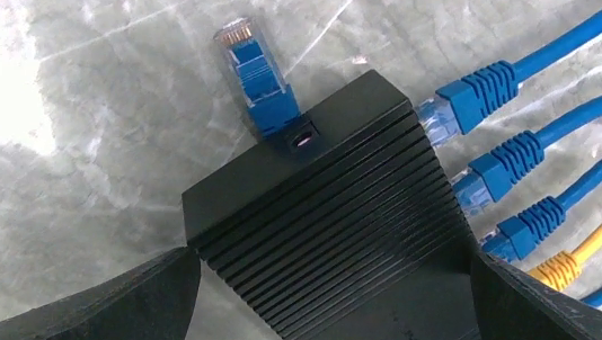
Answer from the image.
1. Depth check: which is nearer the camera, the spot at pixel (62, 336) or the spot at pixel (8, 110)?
spot at pixel (62, 336)
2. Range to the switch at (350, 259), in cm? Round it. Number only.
14
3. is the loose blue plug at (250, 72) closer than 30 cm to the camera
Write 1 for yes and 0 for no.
1
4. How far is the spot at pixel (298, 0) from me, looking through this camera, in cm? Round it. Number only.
14
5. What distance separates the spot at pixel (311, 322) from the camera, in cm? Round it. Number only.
15
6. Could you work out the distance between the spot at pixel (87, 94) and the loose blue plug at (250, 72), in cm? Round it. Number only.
4
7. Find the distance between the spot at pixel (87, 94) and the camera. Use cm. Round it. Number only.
14
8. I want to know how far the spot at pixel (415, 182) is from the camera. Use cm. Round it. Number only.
13
